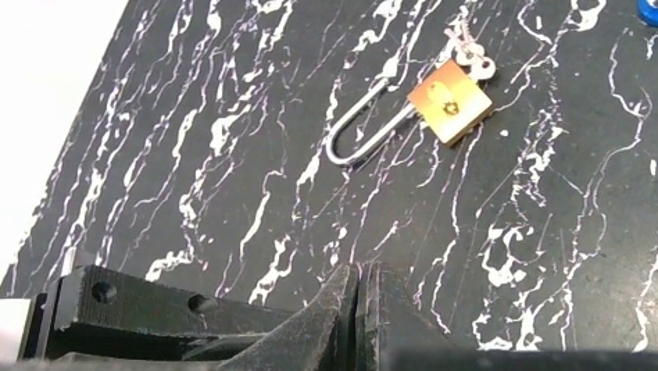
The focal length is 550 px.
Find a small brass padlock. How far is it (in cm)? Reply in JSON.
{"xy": [450, 102], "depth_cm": 40.2}
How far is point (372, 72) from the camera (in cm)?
46.5
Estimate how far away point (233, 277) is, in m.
0.48
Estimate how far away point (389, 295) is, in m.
0.12
